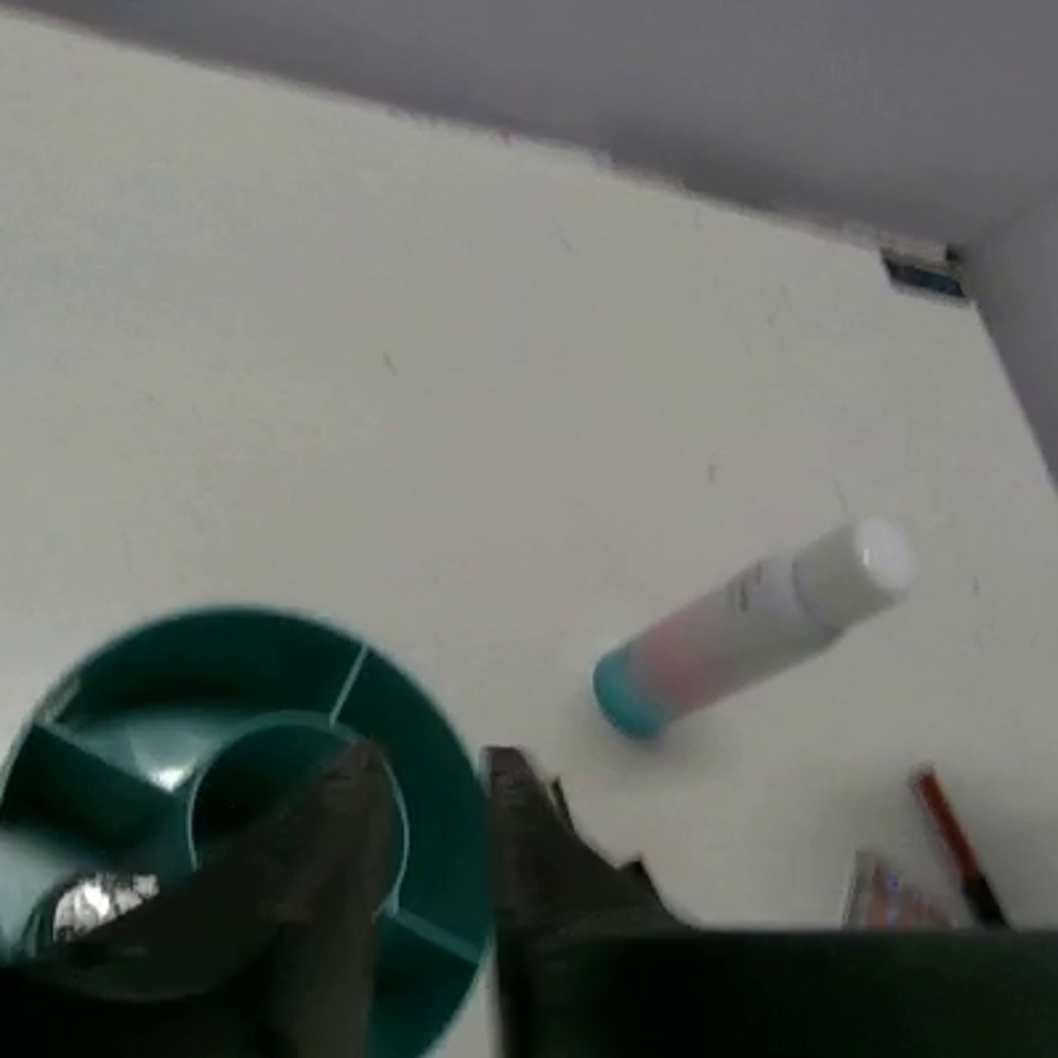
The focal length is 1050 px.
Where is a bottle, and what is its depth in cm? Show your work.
Position in the image: (788, 604)
Edge pixels: (731, 579), (778, 671)
Span in pixels = sqrt((778 - 731)^2 + (671 - 579)^2) = 103 px
Physical span ≈ 4.2 cm
Distance from the camera = focal length * physical span / span in pixels = 1050 * 4.2 / 103 = 42.8 cm
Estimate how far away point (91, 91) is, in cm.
48.2
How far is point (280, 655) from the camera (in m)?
0.34
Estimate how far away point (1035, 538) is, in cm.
76.9
